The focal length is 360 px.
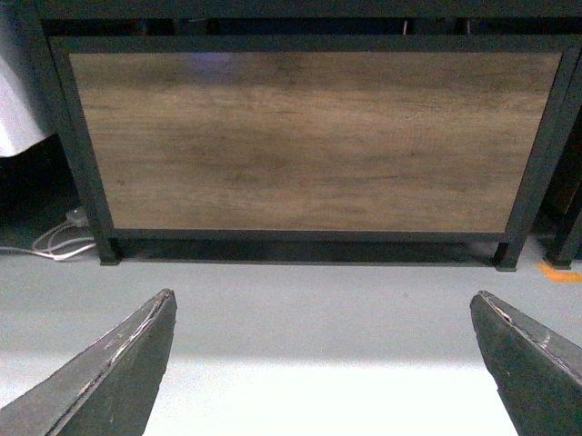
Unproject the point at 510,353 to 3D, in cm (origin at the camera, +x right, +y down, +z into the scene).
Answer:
(5.1, 3.1, 8.4)

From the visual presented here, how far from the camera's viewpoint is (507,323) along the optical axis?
0.084m

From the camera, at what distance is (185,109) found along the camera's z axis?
2.348ft

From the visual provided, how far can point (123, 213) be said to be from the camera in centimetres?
85.6

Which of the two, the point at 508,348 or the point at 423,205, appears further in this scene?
the point at 423,205

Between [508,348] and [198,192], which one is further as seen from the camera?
[198,192]

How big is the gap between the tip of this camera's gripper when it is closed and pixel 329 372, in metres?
0.637

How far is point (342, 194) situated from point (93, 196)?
1.883 feet

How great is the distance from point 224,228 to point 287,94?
1.142 feet

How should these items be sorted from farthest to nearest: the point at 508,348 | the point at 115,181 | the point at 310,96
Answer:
the point at 115,181 → the point at 310,96 → the point at 508,348

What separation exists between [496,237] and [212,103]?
71.5 centimetres

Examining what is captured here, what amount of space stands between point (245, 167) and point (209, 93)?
167 mm

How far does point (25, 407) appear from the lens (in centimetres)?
6.1

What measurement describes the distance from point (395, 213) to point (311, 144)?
0.255 meters

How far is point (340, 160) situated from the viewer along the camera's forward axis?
76.4cm

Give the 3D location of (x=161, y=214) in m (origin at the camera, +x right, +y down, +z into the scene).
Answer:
(-0.304, -0.018, 0.854)

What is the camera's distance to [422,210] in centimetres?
82.3

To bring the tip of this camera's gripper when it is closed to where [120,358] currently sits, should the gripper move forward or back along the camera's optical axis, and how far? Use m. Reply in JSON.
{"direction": "back", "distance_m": 0.028}

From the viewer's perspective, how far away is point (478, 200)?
80.6 cm

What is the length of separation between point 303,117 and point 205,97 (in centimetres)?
19.4

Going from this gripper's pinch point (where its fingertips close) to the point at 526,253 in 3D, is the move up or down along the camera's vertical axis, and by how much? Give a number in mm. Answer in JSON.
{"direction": "down", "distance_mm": 59}

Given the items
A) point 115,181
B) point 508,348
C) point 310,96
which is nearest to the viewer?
point 508,348

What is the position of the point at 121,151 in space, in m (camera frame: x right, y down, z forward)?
(-0.360, -0.153, 0.769)

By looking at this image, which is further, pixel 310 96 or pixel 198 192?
pixel 198 192

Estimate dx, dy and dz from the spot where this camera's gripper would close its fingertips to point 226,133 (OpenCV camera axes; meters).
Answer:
(-0.137, -0.206, 0.639)

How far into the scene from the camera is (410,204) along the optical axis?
81.5 cm

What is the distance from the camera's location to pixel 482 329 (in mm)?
94
